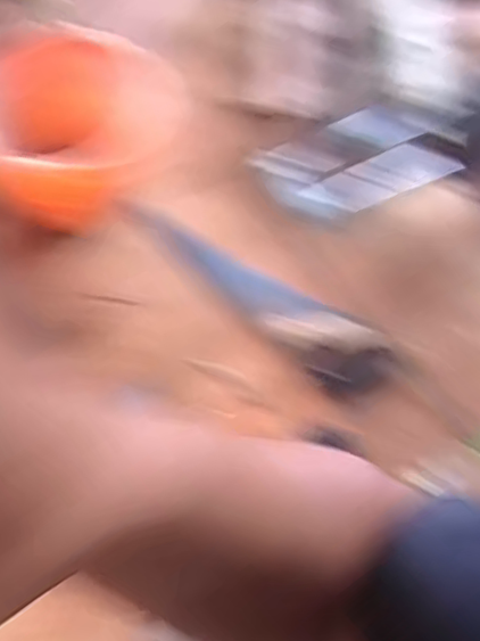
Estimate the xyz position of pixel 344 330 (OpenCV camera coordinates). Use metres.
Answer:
(0.141, 0.015, 0.970)

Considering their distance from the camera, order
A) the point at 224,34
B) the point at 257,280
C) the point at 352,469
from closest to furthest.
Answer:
the point at 352,469, the point at 257,280, the point at 224,34

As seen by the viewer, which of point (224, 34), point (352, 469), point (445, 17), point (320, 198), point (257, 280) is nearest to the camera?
point (352, 469)

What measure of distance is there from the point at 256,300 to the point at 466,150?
0.397 metres

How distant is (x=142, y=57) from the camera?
99.0 centimetres

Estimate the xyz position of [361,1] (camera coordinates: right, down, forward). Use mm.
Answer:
(187, -496, 1129)

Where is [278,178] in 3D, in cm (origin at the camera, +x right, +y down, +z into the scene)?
(4.7, -17.8, 89.4)

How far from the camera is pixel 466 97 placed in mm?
997

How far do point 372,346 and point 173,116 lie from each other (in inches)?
17.64

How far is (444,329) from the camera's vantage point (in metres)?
1.017

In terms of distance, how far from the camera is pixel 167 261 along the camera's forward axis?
40.13 inches

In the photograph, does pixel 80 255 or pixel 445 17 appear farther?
pixel 445 17

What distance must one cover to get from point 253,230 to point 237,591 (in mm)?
795

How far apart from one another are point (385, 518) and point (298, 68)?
3.431 ft

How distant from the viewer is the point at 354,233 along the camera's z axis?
1.058m

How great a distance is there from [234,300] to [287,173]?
208mm

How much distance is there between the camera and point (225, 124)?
1.135 metres

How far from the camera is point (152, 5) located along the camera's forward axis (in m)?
1.124

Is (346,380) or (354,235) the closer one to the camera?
(346,380)

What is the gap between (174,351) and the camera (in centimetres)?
96.8

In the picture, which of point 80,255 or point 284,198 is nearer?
point 284,198

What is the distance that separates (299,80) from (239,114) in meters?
0.169

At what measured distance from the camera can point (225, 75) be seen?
3.837ft
